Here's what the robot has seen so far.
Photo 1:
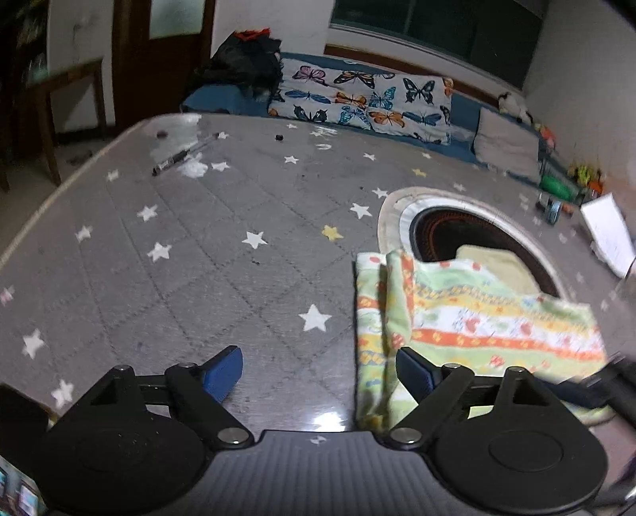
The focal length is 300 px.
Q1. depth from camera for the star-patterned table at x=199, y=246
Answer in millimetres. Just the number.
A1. 250

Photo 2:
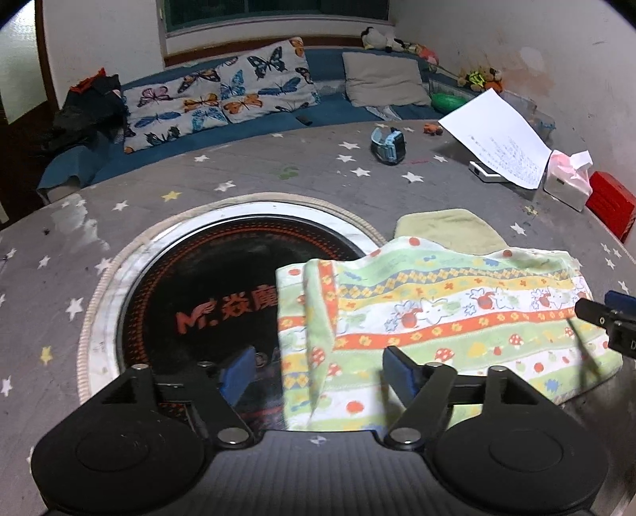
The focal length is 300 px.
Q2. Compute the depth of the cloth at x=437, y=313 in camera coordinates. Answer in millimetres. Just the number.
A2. 206

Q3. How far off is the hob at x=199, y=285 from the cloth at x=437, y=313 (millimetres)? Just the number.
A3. 202

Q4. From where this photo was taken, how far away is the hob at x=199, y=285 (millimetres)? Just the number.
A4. 252

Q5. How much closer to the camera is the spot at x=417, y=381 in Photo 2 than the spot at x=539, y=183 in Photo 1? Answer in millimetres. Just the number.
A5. 1549

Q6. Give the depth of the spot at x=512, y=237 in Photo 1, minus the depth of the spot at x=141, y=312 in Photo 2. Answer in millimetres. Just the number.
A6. 146

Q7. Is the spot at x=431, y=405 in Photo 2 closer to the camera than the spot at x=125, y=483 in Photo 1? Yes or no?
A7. No

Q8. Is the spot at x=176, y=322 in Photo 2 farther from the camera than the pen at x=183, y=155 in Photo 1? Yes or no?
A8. No

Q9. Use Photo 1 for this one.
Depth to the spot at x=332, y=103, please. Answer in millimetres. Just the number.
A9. 1523

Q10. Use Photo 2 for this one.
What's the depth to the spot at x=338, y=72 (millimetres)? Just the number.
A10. 1648

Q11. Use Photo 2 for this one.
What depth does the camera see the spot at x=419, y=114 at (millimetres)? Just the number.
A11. 1561

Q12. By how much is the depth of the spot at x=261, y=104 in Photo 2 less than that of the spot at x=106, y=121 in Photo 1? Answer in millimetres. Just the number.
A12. 277

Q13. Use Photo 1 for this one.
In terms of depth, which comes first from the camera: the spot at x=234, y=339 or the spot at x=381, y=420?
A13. spot at x=381, y=420

